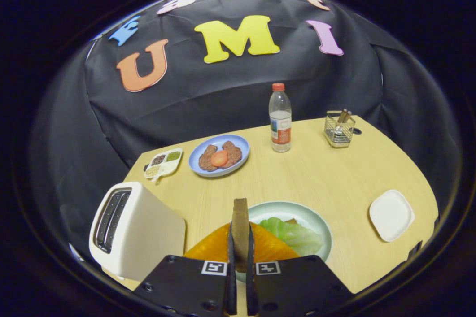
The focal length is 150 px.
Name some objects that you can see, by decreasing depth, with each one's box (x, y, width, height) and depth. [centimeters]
1. blue plate: [188, 135, 62, 42], 51.0 cm
2. white divided sauce dish: [144, 148, 39, 34], 47.1 cm
3. brown meat patty: [222, 141, 20, 28], 45.5 cm
4. brown meat patty: [199, 144, 19, 27], 44.9 cm
5. red tomato slice: [210, 150, 18, 17], 43.8 cm
6. metal wire basket: [324, 111, 31, 37], 38.3 cm
7. clear plastic bottle: [269, 83, 23, 69], 35.4 cm
8. light green plate: [236, 201, 96, 82], 24.7 cm
9. green lettuce leaf: [259, 217, 64, 39], 19.4 cm

